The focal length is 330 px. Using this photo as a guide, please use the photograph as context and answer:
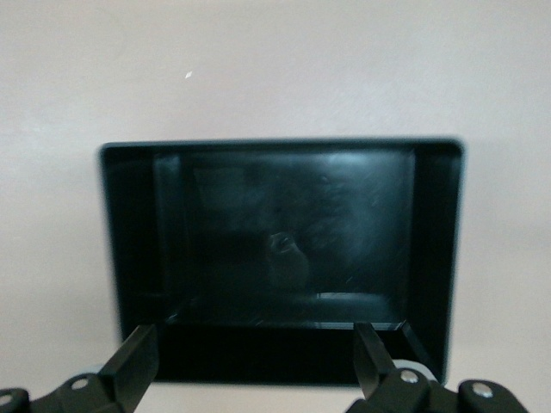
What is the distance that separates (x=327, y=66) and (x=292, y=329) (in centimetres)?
31.3

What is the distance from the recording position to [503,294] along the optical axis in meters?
0.395

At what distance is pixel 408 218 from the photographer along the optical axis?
0.388m

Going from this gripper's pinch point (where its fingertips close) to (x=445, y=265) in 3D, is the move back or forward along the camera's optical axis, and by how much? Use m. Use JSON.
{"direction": "forward", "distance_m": 0.151}

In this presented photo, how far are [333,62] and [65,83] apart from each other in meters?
0.312

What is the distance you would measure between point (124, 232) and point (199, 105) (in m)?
0.164

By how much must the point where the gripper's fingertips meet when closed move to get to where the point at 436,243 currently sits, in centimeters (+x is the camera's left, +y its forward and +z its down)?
(-16.9, 16.7, -2.5)

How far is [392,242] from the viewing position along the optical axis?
0.394m

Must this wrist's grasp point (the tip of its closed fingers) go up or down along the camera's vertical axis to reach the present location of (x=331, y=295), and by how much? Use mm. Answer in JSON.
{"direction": "down", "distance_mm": 49}

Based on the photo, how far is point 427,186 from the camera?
0.346 metres

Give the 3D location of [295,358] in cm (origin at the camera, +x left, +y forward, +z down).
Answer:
(-2.0, 36.2, 16.4)

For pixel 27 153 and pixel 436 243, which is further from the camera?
pixel 27 153

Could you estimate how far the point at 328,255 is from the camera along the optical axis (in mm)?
402

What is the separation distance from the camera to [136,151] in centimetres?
34.3

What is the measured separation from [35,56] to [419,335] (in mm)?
543

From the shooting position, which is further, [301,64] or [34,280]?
[34,280]

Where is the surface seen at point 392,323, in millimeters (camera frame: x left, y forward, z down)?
(-142, 412, 143)

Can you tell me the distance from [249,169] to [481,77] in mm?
272

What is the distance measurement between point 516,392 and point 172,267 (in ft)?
1.510

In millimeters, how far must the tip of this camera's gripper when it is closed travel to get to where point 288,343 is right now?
245

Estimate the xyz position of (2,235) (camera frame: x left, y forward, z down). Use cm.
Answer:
(35.7, 42.7, 3.6)

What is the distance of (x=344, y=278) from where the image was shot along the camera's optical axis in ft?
1.331

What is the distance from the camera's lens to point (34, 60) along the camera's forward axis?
0.386 m

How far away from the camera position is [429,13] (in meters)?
0.348

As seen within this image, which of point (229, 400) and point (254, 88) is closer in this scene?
point (254, 88)

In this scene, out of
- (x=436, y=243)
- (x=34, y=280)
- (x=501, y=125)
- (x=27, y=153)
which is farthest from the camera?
(x=34, y=280)

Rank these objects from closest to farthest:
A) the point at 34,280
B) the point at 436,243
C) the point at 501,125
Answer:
1. the point at 436,243
2. the point at 501,125
3. the point at 34,280
